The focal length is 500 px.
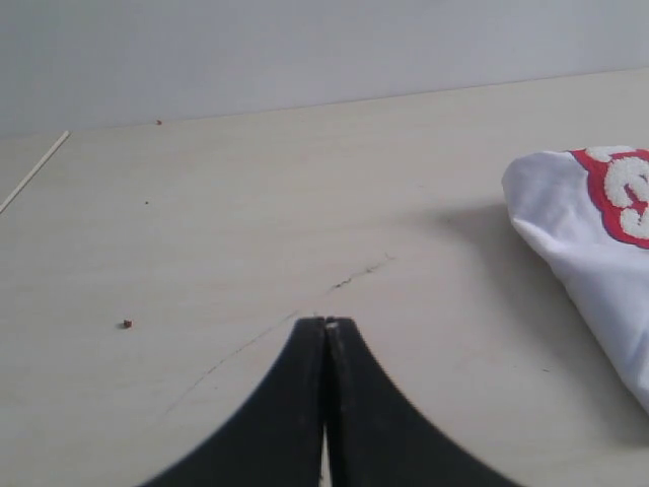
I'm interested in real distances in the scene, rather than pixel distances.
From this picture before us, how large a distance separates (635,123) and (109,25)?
594 millimetres

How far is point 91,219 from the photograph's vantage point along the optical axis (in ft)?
1.613

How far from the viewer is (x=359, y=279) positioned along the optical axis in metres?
0.380

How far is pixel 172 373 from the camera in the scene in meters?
0.327

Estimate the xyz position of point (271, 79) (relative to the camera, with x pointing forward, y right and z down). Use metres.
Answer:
(0.640, -0.066, -0.181)

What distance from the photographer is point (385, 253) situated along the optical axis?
402mm

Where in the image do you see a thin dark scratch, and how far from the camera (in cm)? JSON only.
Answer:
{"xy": [355, 275], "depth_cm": 38.4}

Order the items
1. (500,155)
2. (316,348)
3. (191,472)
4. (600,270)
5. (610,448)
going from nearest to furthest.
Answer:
1. (191,472)
2. (316,348)
3. (610,448)
4. (600,270)
5. (500,155)

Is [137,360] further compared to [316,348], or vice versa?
[137,360]

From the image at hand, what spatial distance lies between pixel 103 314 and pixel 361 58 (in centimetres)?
42.6

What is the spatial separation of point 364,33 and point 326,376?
575 mm

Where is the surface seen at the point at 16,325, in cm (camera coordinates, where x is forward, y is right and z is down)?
(38.0, -23.1, 7.8)

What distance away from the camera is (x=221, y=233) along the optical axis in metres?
0.449

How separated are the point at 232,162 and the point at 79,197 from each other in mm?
163

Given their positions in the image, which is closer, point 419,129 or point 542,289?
point 542,289

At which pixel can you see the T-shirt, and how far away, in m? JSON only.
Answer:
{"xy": [587, 254], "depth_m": 0.345}

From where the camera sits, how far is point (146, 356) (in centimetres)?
34.2

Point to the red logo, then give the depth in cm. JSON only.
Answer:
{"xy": [621, 198], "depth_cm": 37.7}

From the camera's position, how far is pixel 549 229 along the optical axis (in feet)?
1.224

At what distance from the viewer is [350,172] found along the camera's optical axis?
51.4 cm
